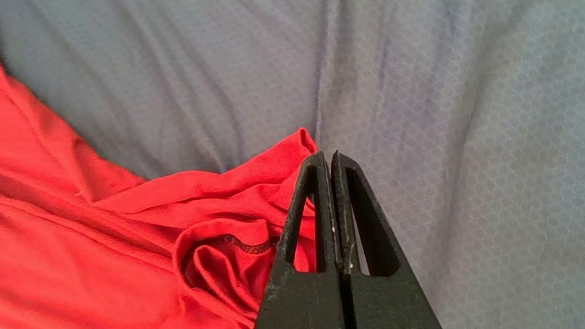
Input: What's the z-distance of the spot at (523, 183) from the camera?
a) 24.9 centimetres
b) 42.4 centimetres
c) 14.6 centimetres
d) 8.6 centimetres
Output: a) 24.9 centimetres
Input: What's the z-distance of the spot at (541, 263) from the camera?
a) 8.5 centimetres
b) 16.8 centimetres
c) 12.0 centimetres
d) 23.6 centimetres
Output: d) 23.6 centimetres
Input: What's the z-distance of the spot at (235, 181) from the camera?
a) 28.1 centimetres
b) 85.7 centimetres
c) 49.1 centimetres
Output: a) 28.1 centimetres
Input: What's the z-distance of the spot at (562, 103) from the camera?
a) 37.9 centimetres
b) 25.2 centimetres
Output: b) 25.2 centimetres
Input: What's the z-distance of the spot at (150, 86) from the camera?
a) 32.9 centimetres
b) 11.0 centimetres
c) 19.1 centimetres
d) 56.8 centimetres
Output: a) 32.9 centimetres
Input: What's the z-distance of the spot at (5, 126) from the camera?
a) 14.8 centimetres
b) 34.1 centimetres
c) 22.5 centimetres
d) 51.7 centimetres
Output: b) 34.1 centimetres
